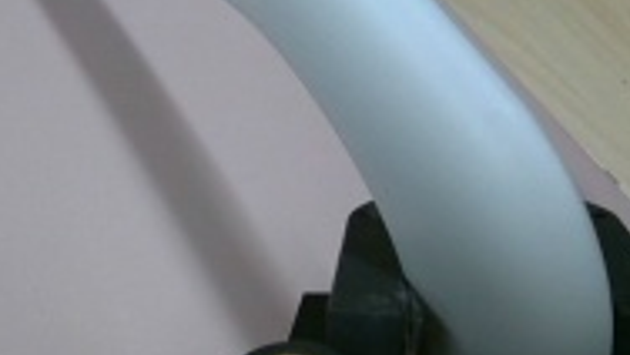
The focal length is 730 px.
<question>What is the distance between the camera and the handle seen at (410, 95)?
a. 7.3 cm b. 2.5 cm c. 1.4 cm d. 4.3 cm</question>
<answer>a</answer>
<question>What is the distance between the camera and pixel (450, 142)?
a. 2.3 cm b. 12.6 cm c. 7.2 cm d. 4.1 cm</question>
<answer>c</answer>
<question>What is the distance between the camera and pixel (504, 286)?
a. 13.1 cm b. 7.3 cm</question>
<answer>b</answer>
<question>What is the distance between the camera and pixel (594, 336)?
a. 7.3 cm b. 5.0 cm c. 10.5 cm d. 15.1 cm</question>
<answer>a</answer>
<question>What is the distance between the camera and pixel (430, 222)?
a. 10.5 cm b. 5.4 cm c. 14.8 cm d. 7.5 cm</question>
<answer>d</answer>
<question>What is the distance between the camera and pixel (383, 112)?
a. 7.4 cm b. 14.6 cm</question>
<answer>a</answer>
